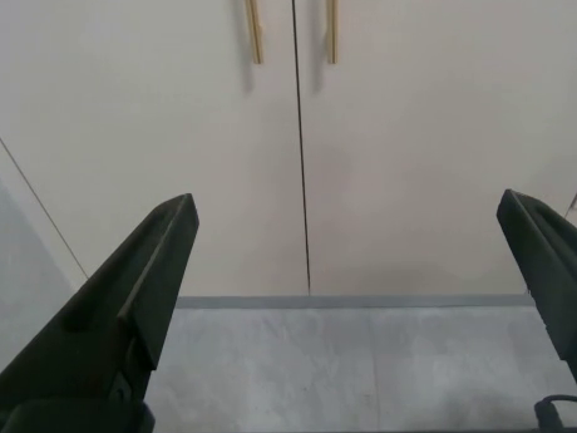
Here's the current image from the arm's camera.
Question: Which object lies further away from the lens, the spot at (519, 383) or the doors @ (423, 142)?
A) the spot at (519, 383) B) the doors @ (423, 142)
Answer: A) the spot at (519, 383)

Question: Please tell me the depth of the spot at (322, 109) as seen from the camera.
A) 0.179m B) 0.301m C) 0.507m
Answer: C) 0.507m

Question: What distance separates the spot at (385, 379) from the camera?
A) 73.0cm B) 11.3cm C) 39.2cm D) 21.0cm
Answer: A) 73.0cm

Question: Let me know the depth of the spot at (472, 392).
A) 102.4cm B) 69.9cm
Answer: B) 69.9cm

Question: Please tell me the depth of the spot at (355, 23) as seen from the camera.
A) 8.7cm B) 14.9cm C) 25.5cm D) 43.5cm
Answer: D) 43.5cm

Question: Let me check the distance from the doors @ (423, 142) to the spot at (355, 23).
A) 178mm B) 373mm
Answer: A) 178mm

